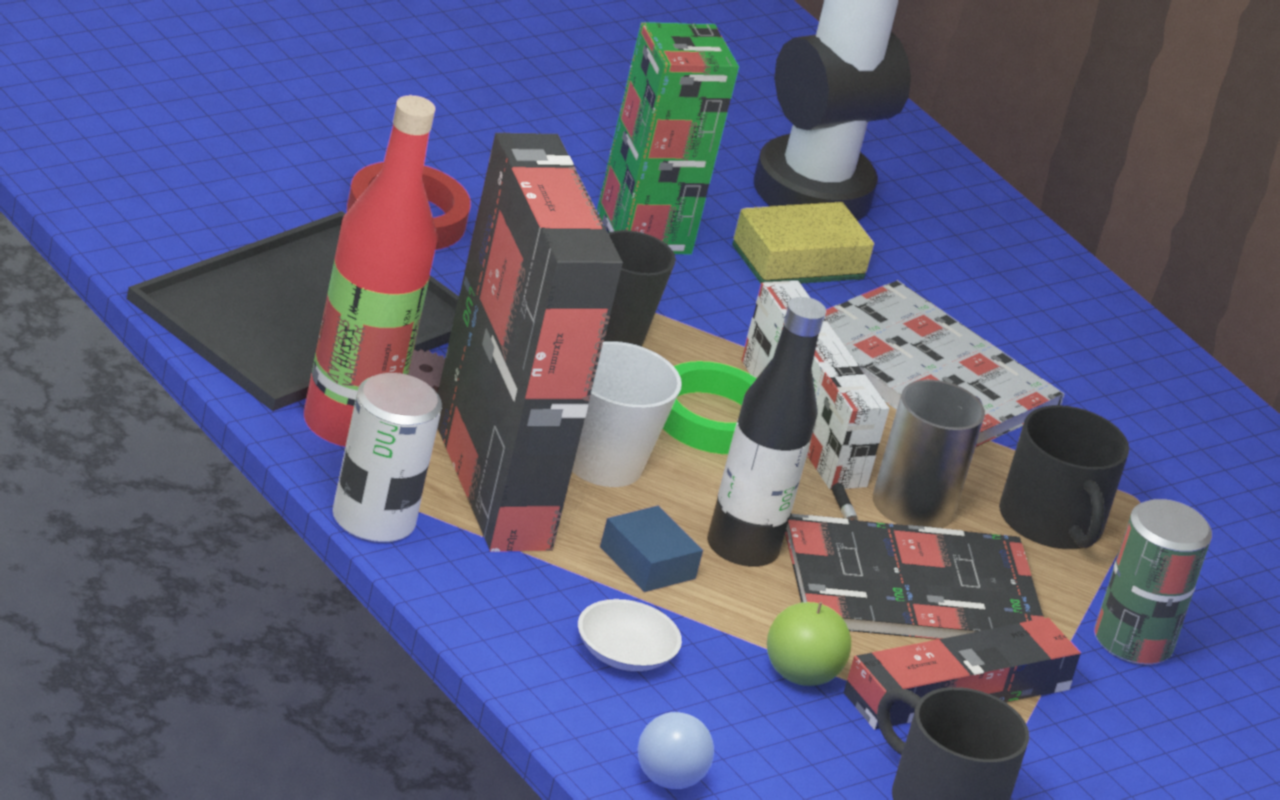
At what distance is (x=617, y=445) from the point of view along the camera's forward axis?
3814mm

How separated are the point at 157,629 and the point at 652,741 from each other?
1443 mm

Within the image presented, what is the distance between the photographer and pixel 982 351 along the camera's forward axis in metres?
4.100

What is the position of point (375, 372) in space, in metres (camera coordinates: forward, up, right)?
(3.777, 0.022, -0.210)

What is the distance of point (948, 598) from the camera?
379.1 cm

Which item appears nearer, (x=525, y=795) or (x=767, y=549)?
(x=767, y=549)

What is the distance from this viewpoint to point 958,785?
11.578ft

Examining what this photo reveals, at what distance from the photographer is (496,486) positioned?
372.1 centimetres

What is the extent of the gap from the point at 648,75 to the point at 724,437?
354 millimetres

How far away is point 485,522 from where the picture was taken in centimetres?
374.7

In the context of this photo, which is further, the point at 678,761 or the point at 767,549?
the point at 767,549

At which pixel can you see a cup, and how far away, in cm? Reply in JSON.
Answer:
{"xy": [624, 414], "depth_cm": 379.1}

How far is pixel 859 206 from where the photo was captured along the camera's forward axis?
4.252 m

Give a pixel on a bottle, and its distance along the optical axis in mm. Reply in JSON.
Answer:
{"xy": [769, 446], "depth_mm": 3728}

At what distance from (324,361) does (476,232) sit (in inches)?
6.32

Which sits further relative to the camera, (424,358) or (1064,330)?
(1064,330)

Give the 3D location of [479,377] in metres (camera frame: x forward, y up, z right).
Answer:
(3.761, 0.018, -0.127)

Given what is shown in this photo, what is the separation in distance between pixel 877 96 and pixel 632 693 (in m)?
0.785

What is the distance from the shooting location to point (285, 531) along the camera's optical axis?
5.047 m
